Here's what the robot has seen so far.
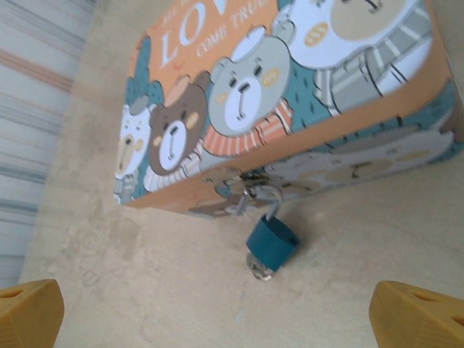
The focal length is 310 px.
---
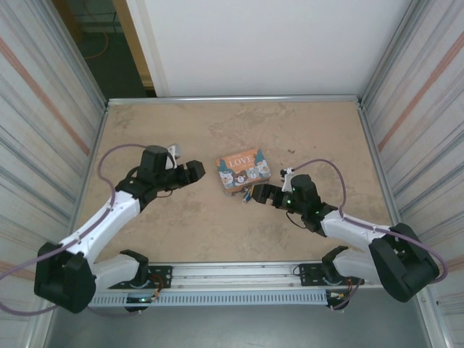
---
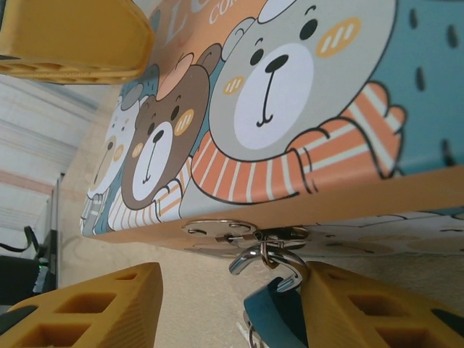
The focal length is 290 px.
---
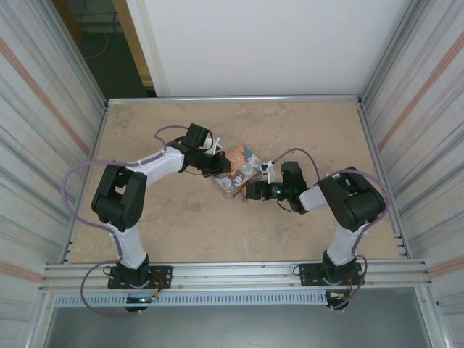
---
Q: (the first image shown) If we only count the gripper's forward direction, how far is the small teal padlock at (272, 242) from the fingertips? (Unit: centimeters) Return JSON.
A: {"estimate_cm": 6.4}
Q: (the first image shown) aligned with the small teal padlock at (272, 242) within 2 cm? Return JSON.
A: {"estimate": false}
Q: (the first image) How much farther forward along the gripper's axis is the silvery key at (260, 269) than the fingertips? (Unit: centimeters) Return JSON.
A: {"estimate_cm": 7.1}
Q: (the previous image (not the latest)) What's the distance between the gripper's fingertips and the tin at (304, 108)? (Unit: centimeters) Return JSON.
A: {"estimate_cm": 6.6}
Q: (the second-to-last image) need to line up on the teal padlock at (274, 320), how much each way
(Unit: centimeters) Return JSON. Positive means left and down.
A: {"left_cm": -1.5, "down_cm": 2.0}
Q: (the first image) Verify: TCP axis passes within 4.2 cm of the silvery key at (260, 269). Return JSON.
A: {"estimate": false}
